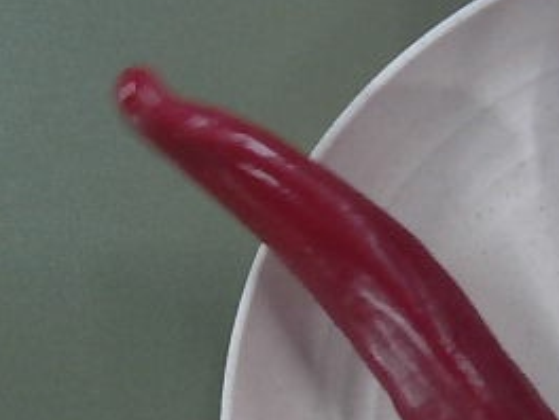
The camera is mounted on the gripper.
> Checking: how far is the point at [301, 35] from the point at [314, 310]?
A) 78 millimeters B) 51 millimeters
A) 78 millimeters
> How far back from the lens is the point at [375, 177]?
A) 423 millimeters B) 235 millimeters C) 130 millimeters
B) 235 millimeters
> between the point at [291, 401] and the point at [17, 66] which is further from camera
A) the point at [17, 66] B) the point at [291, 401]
A) the point at [17, 66]
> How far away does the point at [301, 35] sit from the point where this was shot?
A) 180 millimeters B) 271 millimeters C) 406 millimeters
B) 271 millimeters
